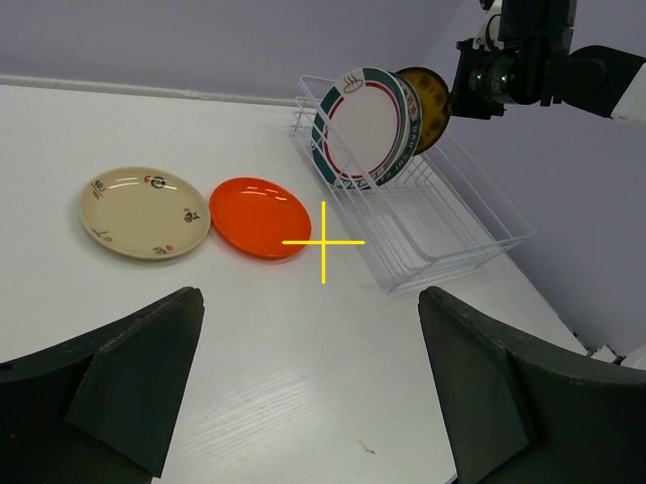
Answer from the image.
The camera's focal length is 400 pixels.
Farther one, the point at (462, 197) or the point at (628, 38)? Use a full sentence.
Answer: Between the point at (462, 197) and the point at (628, 38), the greater distance from the camera belongs to the point at (462, 197).
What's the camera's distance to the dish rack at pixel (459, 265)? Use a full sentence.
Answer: The distance between the lens and the dish rack at pixel (459, 265) is 72 centimetres.
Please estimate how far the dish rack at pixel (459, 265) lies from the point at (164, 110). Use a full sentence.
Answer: The dish rack at pixel (459, 265) and the point at (164, 110) sit about 58 centimetres from each other.
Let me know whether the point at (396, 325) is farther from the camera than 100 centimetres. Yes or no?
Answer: No
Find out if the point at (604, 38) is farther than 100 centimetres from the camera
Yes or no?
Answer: No
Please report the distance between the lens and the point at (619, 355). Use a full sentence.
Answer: The point at (619, 355) is at a depth of 74 centimetres.
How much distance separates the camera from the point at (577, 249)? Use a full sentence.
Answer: The z-distance from the camera to the point at (577, 249) is 77 centimetres.
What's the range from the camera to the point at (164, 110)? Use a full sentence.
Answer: The distance between the lens and the point at (164, 110) is 65 centimetres.
